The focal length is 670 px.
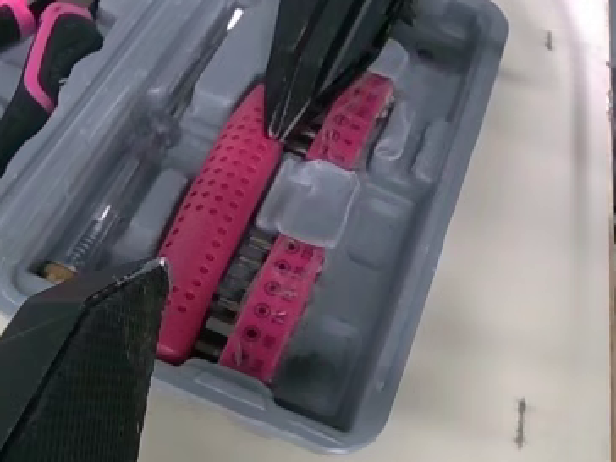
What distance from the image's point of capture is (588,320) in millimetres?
231

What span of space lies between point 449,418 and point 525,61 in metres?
0.17

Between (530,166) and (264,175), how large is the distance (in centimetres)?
11.1

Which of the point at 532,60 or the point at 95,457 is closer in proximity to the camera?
the point at 95,457

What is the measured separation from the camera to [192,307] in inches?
7.35

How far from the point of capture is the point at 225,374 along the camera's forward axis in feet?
0.59

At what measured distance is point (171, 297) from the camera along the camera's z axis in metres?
0.19

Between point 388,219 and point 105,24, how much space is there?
0.399 feet

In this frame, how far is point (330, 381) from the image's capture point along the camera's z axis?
19.4cm

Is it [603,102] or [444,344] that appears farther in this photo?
[603,102]

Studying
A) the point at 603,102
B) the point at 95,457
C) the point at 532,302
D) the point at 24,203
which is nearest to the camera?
the point at 95,457

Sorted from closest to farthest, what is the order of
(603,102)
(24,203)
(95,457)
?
(95,457) < (24,203) < (603,102)

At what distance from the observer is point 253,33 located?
0.801ft

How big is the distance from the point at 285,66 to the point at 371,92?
41 millimetres

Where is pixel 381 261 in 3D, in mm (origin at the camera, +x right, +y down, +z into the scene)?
(24, 9, 214)

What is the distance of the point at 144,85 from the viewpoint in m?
0.22

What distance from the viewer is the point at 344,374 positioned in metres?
0.20

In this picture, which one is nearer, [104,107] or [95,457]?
[95,457]

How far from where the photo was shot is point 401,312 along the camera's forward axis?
20.0cm

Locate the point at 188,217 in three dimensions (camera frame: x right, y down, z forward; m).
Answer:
(-0.035, -0.004, 0.201)

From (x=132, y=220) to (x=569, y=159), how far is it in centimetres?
17.1

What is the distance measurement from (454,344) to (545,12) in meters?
0.18

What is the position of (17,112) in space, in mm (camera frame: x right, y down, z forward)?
(-89, -37, 209)
